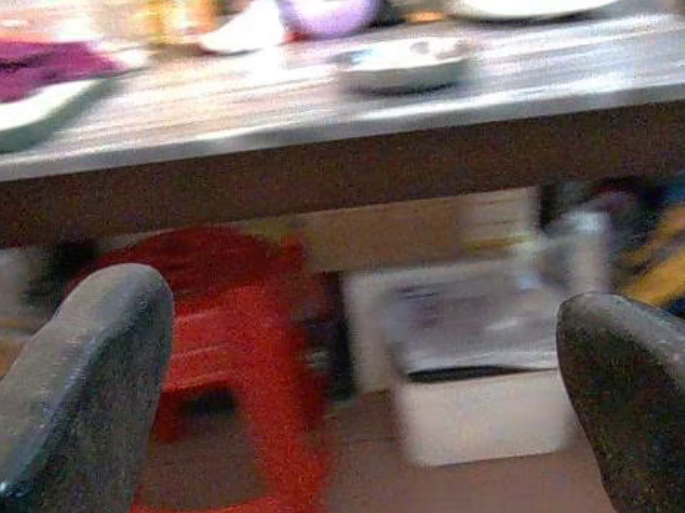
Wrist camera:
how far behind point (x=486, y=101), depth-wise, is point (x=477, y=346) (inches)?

Relative to point (x=486, y=101), point (x=477, y=346) is further back by 16.7 inches.

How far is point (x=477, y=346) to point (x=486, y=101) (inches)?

The straight-line distance between point (x=477, y=346) and point (x=486, y=101) is 20.4 inches.

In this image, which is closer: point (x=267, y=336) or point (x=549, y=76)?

Comparing how far point (x=267, y=336) and point (x=549, y=76) are from the camera, the nearer is point (x=549, y=76).

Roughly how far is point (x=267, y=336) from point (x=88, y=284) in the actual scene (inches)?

The real-world distance between point (x=267, y=336) and point (x=88, y=284) is approximately 29.5 inches.

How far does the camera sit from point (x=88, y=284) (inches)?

The scene depth at point (x=88, y=284) is 3.5 inches.

